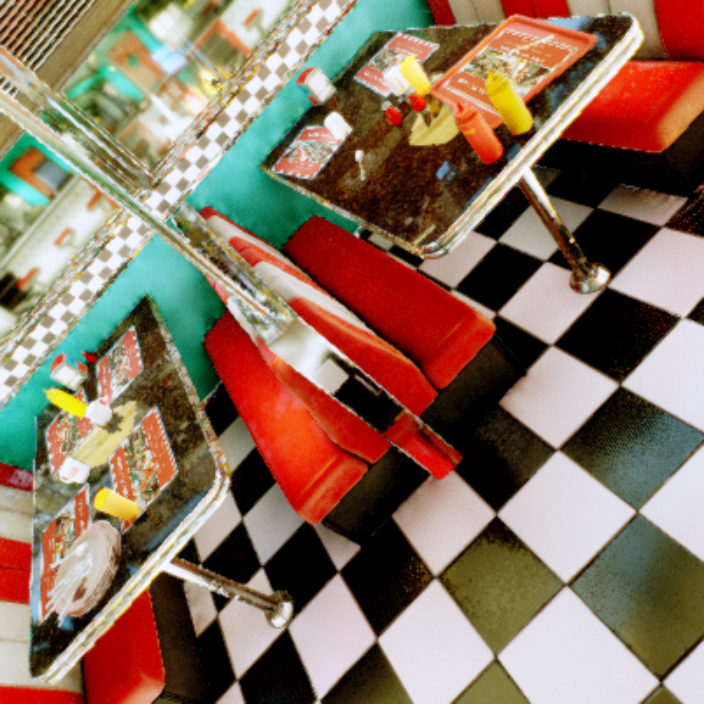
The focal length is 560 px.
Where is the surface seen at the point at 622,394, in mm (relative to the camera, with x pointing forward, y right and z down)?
(2225, 969, 143)

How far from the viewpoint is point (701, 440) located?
79.0 inches

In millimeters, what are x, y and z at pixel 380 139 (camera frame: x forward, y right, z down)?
(2414, 113, -936)

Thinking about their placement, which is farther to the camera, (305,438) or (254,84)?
(254,84)

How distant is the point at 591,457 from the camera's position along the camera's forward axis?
2.18 meters

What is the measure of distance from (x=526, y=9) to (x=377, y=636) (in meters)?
2.82

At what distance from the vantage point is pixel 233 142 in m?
3.00

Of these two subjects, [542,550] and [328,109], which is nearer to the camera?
[542,550]

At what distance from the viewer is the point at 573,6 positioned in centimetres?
244

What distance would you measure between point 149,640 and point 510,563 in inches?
61.8

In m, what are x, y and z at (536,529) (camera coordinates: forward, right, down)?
(2.16, 0.63, 0.62)

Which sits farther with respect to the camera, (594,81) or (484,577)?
(484,577)

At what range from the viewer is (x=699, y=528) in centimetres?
189

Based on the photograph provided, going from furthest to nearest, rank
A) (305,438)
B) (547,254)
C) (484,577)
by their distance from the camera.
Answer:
(547,254) → (305,438) → (484,577)

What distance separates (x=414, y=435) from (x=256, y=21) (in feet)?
7.47

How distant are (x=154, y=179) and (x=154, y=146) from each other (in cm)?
18

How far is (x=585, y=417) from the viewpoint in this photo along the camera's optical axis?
7.41ft

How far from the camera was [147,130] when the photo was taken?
2.80 meters

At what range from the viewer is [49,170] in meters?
2.66

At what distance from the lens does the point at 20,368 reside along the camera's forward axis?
301 cm

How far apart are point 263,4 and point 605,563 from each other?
2929 millimetres

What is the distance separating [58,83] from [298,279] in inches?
59.8

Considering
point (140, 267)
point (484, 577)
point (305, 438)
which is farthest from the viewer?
point (140, 267)
